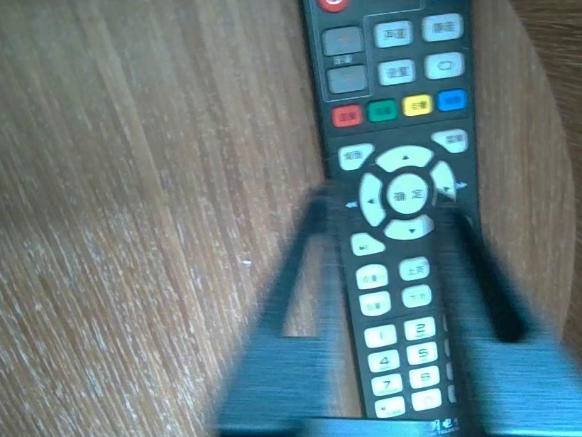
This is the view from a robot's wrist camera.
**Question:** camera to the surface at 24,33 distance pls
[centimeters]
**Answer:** Roughly 15 centimeters.

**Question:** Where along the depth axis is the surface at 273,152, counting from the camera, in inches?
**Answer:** Roughly 6 inches.

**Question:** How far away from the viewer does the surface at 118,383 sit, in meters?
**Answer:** Roughly 0.20 meters.

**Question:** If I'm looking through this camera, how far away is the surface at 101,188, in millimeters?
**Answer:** Roughly 164 millimeters.

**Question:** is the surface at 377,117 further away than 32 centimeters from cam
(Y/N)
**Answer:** N.

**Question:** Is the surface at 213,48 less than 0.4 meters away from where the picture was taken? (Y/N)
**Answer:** Y.

